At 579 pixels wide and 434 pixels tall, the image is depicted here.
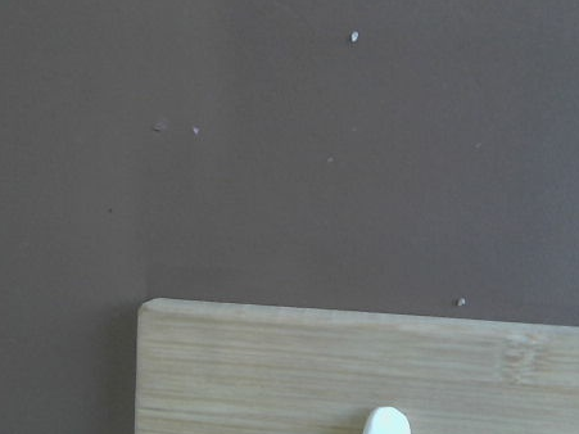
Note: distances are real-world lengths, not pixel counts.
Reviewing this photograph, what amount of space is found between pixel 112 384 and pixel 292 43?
0.159 metres

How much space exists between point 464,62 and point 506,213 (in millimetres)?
60

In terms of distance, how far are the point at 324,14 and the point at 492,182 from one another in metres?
0.092

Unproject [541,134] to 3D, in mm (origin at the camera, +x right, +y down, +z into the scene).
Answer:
(94, -31, 223)

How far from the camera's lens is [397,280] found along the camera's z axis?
232 mm

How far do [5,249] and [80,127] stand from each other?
0.062 metres

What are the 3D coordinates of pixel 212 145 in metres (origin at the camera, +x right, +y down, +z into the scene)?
(-0.031, -0.029, 0.242)

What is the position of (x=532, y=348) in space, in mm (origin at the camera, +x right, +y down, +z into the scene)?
(87, 47, 209)

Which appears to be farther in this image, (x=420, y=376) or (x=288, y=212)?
(x=288, y=212)

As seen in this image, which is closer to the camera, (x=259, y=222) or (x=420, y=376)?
(x=420, y=376)

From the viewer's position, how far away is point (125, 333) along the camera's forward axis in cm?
24.9

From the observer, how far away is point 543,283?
22.3cm

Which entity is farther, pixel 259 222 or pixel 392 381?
pixel 259 222

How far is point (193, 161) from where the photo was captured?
244 mm

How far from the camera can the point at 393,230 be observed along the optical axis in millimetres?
232

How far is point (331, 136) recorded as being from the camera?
9.24 inches

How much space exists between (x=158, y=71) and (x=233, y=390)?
0.430 ft

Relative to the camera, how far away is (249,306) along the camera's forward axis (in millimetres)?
233

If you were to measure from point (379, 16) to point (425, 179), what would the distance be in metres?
0.065

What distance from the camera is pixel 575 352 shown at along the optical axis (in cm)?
20.7

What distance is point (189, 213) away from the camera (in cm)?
24.4
